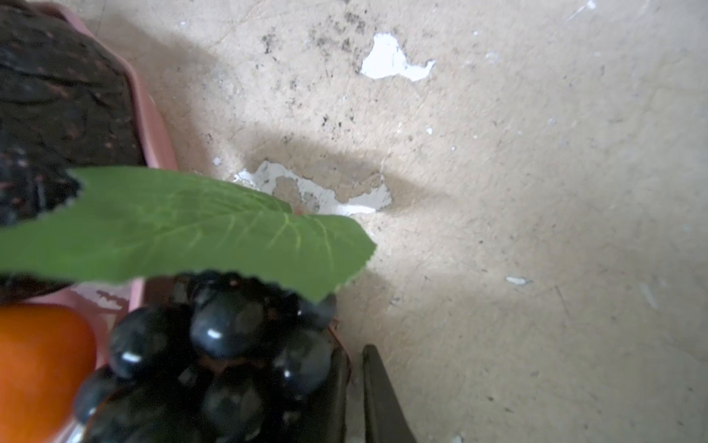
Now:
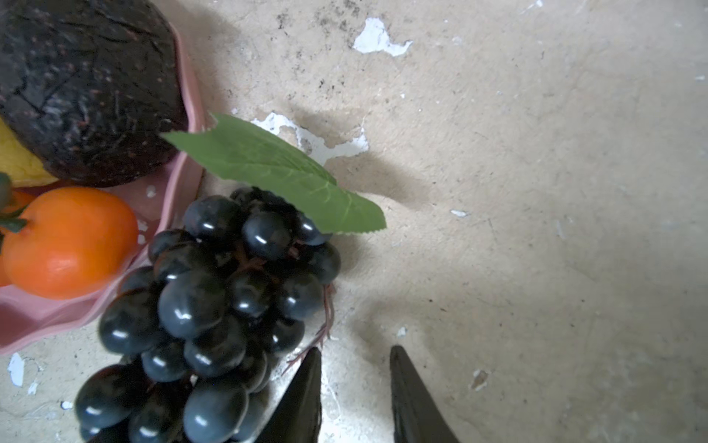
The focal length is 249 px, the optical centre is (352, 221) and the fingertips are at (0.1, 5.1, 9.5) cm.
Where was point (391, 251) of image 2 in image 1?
[434, 335]
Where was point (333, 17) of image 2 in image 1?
[333, 36]
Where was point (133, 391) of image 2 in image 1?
out of view
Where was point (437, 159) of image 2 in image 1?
[482, 210]
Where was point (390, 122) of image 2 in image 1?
[417, 165]
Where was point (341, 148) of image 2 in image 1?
[357, 202]
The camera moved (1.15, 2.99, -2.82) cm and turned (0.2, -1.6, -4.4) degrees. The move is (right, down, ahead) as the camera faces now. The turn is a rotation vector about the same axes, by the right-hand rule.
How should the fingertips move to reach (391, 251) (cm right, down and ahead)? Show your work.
In image 1: (434, 335)
Lens distortion: small
Without the rotation = (434, 335) rotated by (-0.2, 1.6, 4.4) degrees = (433, 343)
Shift in y = 343 - 251 = 92 px
Pixels from centre = 343 - 221 = 122 px
Depth = (focal length * move down - pixels from centre * move ahead) / shift = (249 * 2.99 - 122 * (-2.82)) / 92 = (744.51 - (-344.04)) / 92 = 1088.55 / 92 = 11.8 cm
Right of the camera = (x - centre x) * depth / focal length = (391 - 352) * 11.8 / 249 = 1.8 cm
Down from the camera = (y - centre y) * depth / focal length = (251 - 221) * 11.8 / 249 = 1.4 cm
Offset = (right, down, depth) - fingertips = (1.8, 1.4, 11.8) - (0.1, 5.1, 9.5) = (1.7, -3.7, 2.3) cm
Would the fingertips close on that exact spot? no
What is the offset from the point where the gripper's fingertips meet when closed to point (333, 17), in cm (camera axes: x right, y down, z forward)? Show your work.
In image 1: (333, 36)
Lens distortion: small
Without the rotation = (333, 36) rotated by (-0.2, 1.6, 4.4) degrees = (354, 37)
Shift in x = 354 - 333 = 21 px
Pixels from centre = 354 - 352 = 2 px
Depth = (focal length * move right - pixels from centre * move ahead) / shift = (249 * 1.15 - 2 * (-2.82)) / 21 = (286.35 - (-5.64)) / 21 = 291.99 / 21 = 13.9 cm
Right of the camera: about -1.1 cm
Down from the camera: about -10.6 cm
Offset = (right, down, depth) - fingertips = (-1.1, -10.6, 13.9) - (0.1, 5.1, 9.5) = (-1.2, -15.7, 4.4) cm
Would the fingertips close on that exact spot? no
